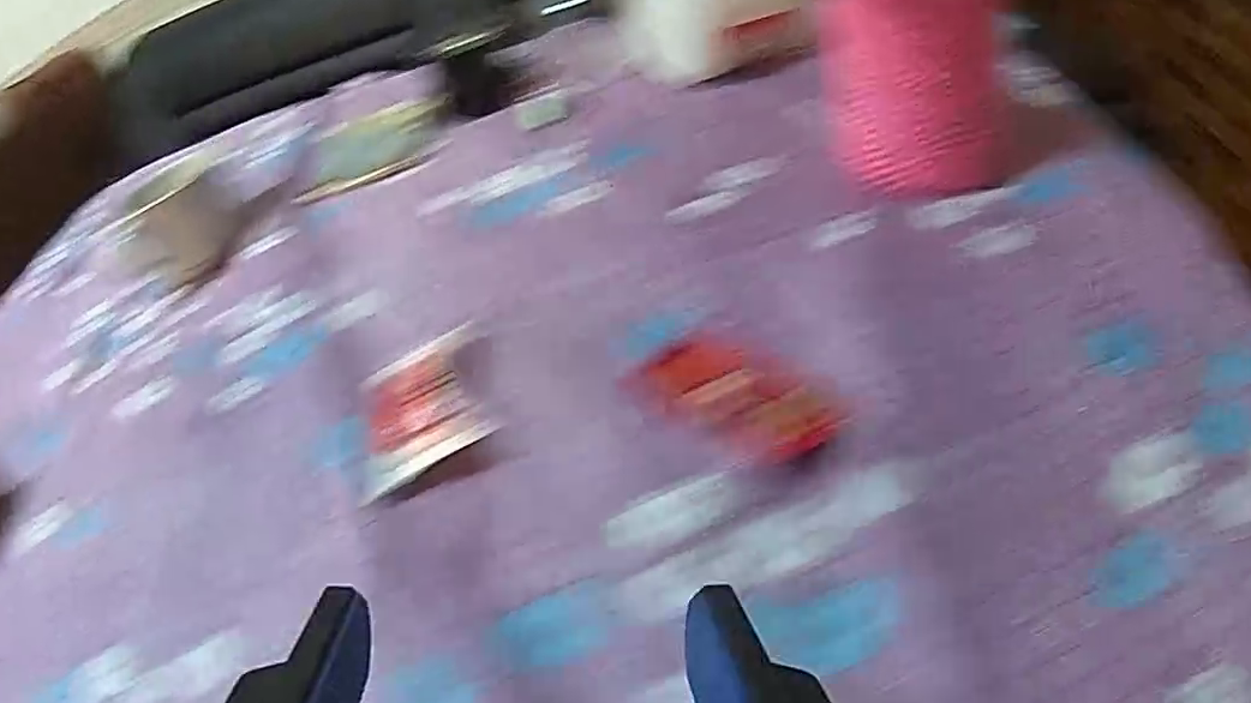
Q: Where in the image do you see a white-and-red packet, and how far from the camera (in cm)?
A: (426, 415), 25.4 cm
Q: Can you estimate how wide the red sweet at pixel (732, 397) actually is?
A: roughly 3.0 cm
